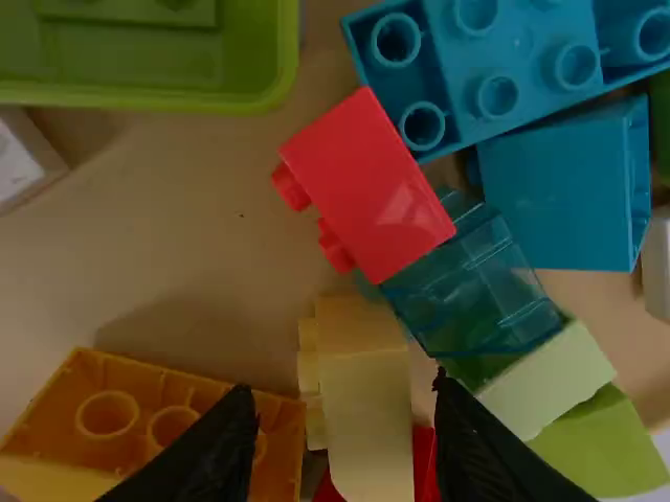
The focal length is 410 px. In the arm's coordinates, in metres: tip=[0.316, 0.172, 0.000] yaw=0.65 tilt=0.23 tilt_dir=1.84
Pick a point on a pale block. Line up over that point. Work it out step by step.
Pale block: pixel (367, 418)
Going straight down, the gripper lands at: (346, 403)
Error right in the picture: about 0.004 m
Error up in the picture: about 0.001 m
Picture right, in the arm's axes = (cos(yaw), sin(yaw)) = (cos(0.65), sin(0.65)) = (0.796, 0.605)
Picture up, in the arm's axes = (-sin(yaw), cos(yaw)) = (-0.605, 0.796)
Move = error right * picture right + error up * picture up = 0.004 * (0.796, 0.605) + 0.001 * (-0.605, 0.796) = (0.003, 0.003) m
Goal = tip + move = (0.316, 0.172) + (0.003, 0.003) = (0.319, 0.175) m
Distance to move = sqrt(0.003^2 + 0.003^2) = 0.004 m
Lined up to begin with (within 0.02 m)? 0.004 < 0.02, so yes
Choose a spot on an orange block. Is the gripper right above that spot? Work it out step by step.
Orange block: pixel (137, 396)
Going straight down, the gripper lands at: (346, 403)
Error right in the picture: about -0.054 m
Error up in the picture: about -0.007 m
Picture right, in the arm's axes = (cos(yaw), sin(yaw)) = (cos(0.65), sin(0.65)) = (0.796, 0.605)
Picture up, in the arm's axes = (-sin(yaw), cos(yaw)) = (-0.605, 0.796)
Move = error right * picture right + error up * picture up = -0.054 * (0.796, 0.605) + (-0.007) * (-0.605, 0.796) = (-0.039, -0.038) m
Goal = tip + move = (0.316, 0.172) + (-0.039, -0.038) = (0.277, 0.134) m
Distance to move = sqrt((-0.039)^2 + (-0.038)^2) = 0.054 m
Lined up (within 0.02 m)? 0.054 >= 0.02, so no
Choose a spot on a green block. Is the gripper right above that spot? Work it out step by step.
Green block: pixel (544, 381)
Going straight down, the gripper lands at: (346, 403)
Error right in the picture: about 0.043 m
Error up in the picture: about 0.007 m
Picture right, in the arm's axes = (cos(yaw), sin(yaw)) = (cos(0.65), sin(0.65)) = (0.796, 0.605)
Picture up, in the arm's axes = (-sin(yaw), cos(yaw)) = (-0.605, 0.796)
Move = error right * picture right + error up * picture up = 0.043 * (0.796, 0.605) + 0.007 * (-0.605, 0.796) = (0.030, 0.032) m
Goal = tip + move = (0.316, 0.172) + (0.030, 0.032) = (0.346, 0.204) m
Distance to move = sqrt(0.030^2 + 0.032^2) = 0.044 m
Lined up (within 0.02 m)? 0.044 >= 0.02, so no
